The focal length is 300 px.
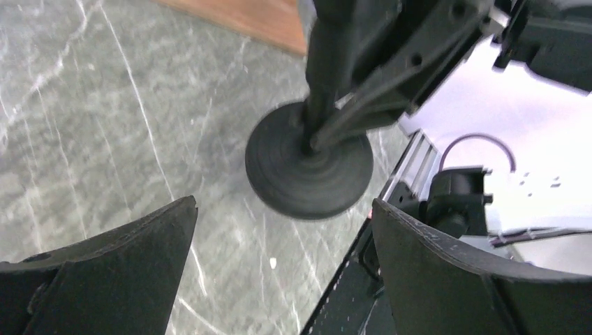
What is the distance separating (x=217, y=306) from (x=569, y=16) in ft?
1.18

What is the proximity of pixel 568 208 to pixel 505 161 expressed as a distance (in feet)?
1.13

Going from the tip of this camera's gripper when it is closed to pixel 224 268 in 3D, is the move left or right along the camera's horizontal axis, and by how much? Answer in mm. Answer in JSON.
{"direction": "left", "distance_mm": 64}

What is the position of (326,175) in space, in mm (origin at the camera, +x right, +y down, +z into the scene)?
(24, 5, 234)

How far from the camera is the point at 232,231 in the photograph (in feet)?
1.04

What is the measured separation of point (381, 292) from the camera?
406 mm

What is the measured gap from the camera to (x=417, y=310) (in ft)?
0.30

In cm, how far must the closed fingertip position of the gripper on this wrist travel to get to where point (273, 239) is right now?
20.5

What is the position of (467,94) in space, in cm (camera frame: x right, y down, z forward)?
(33.5, -14.6, 58.2)

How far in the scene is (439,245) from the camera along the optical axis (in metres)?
0.09

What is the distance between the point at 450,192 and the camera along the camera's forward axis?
0.37 metres

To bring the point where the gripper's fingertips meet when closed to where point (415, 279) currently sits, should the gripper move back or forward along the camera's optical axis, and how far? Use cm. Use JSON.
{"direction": "back", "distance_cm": 5.5}

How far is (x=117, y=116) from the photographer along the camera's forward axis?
0.29 metres

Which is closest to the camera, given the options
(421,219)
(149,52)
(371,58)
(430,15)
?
(430,15)

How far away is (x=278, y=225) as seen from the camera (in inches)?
14.01

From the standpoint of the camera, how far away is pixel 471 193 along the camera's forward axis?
1.165ft

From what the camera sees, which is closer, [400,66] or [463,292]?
[463,292]

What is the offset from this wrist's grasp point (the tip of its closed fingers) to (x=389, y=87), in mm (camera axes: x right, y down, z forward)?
(65, -69, 39)

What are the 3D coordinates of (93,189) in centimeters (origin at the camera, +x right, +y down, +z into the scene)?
(-17.4, 1.7, 25.7)

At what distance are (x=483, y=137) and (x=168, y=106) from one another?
1.948 feet

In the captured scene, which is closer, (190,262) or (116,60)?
(190,262)

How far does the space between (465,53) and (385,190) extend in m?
0.34

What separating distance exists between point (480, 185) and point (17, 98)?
0.47 meters

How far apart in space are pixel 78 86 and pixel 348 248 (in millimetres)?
356

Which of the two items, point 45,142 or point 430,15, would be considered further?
point 45,142

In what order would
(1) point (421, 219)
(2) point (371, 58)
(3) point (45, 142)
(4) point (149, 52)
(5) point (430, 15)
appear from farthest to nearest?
(1) point (421, 219) → (4) point (149, 52) → (3) point (45, 142) → (2) point (371, 58) → (5) point (430, 15)

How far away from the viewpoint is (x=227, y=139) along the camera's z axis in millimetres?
360
